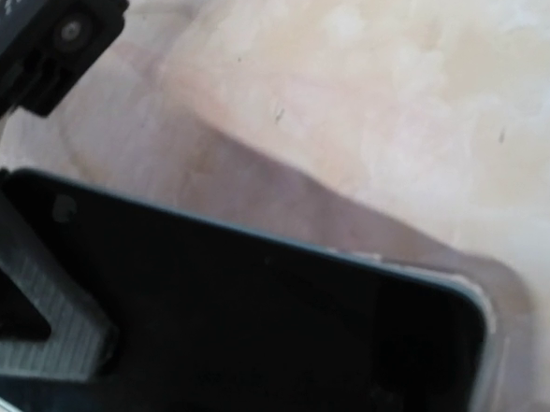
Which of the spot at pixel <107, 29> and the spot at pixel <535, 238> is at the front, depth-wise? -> the spot at pixel <535, 238>
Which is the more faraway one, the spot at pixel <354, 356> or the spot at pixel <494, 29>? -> the spot at pixel <494, 29>
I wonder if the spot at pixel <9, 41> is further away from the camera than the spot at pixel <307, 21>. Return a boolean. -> false
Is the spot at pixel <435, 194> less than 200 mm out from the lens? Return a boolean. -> true
